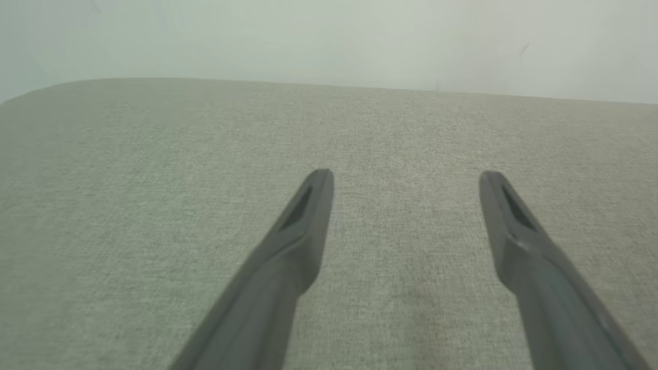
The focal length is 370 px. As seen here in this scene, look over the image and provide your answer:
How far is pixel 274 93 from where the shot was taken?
0.347m

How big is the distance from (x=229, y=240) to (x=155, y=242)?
0.123ft

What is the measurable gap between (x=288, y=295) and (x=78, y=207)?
19.8 cm

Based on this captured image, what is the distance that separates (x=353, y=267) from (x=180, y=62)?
1.577ft

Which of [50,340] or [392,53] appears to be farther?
[392,53]

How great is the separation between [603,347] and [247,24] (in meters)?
0.540

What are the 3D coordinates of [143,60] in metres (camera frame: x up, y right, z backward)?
(0.177, -0.260, -0.551)

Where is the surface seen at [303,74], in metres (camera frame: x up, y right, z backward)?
(0.163, -0.036, -0.544)

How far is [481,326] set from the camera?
0.500 ft

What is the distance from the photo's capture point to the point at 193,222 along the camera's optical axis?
21.1 cm

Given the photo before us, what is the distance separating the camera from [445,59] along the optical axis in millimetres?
513

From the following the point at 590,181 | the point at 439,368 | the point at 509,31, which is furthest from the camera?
the point at 509,31

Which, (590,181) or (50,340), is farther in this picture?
(590,181)

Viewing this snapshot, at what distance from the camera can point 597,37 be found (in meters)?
0.470

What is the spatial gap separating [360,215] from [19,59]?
61.0 centimetres

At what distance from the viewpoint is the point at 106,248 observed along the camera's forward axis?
0.202 meters

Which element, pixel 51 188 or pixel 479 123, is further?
pixel 479 123

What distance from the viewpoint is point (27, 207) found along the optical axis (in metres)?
0.231

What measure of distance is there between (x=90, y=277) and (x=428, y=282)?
0.158m

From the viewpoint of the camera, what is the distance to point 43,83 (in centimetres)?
58.4

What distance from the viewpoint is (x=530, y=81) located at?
1.701 feet

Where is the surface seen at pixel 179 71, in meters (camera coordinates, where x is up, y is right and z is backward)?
(0.164, -0.212, -0.556)

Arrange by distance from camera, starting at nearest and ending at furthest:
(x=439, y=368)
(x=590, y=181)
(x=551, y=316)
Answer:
(x=551, y=316) → (x=439, y=368) → (x=590, y=181)
